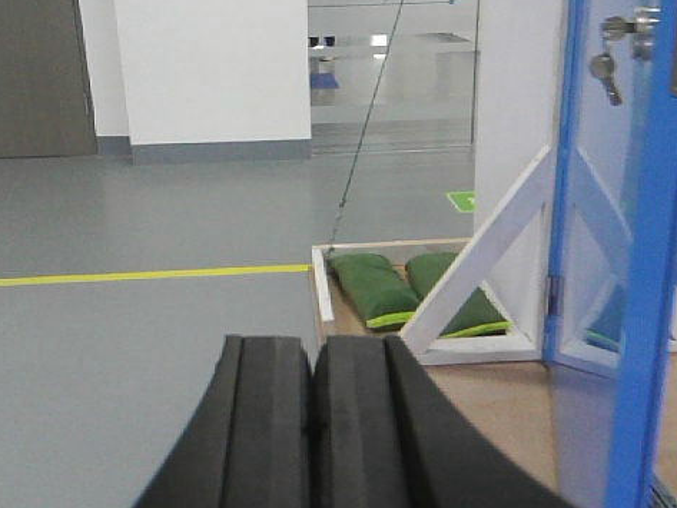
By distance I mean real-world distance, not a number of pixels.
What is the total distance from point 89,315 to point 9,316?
0.250 m

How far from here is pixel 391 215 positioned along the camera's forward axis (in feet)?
9.891

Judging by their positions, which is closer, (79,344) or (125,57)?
(79,344)

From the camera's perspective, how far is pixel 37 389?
1.839 metres

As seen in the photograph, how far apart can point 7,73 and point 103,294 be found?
210.7 cm

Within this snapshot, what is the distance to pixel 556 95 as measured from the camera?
1.648 meters

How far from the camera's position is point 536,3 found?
5.661 feet

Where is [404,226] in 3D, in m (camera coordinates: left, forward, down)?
(-0.268, 2.897, -0.112)

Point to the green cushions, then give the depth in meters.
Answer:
[378,288], 2.107 meters

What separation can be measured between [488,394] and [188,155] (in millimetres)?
2501

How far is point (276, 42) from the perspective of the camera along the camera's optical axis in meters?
3.619

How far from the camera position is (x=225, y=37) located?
11.774 feet

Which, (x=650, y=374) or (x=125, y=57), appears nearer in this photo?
(x=650, y=374)

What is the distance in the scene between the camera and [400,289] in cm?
209.4

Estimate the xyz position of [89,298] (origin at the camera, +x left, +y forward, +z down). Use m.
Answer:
(0.815, 2.315, 0.145)

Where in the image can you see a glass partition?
[395, 52]

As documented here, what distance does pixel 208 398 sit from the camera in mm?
113

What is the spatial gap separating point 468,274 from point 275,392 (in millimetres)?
1737

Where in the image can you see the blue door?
[651,309]

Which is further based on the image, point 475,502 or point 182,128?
point 182,128
